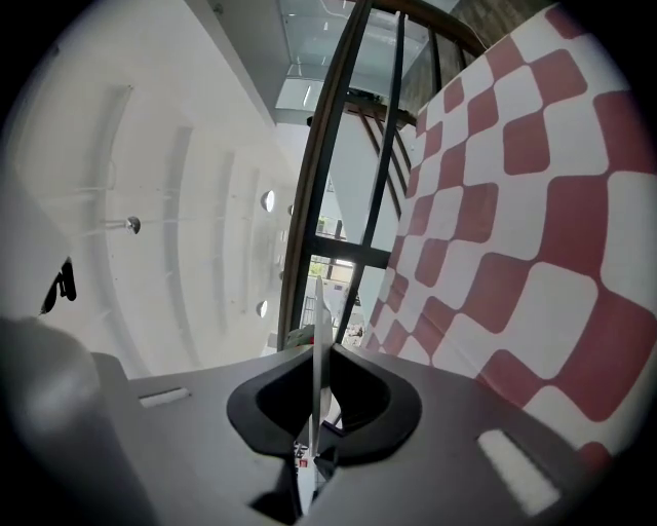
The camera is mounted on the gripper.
### Pixel 465,299 is how far from the camera? [cm] Digits only.
17.0

### At what distance from the camera does pixel 473,294 appear? [cm] Digits only.
15.9

### What is the depth value of pixel 304,236? [cm] Digits only.
44.3

### Find which of pixel 437,288 and pixel 319,243 lies farther from the camera.
pixel 319,243

### If I'm looking through this camera, how far away is pixel 295,235? [cm] Digits only.
43.2

### What distance separates pixel 333,124 from the camera? [cm] Digits only.
35.5

